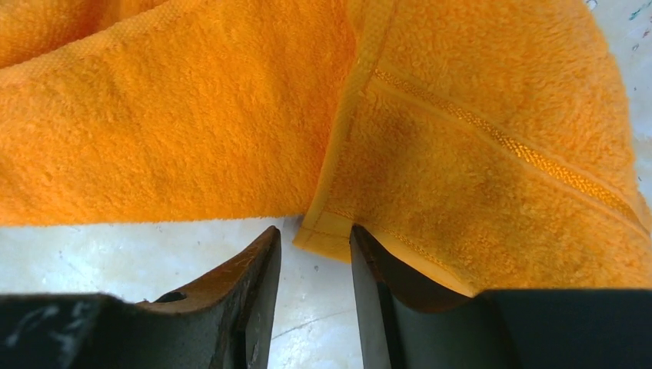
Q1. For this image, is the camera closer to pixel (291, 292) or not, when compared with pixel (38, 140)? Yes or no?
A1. no

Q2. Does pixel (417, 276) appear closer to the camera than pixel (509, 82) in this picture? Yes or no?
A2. yes

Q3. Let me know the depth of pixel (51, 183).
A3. approximately 12.8 cm

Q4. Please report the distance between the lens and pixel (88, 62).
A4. approximately 11.0 cm

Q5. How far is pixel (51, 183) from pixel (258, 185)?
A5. approximately 8.0 cm

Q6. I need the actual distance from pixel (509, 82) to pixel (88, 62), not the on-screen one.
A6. approximately 14.6 cm

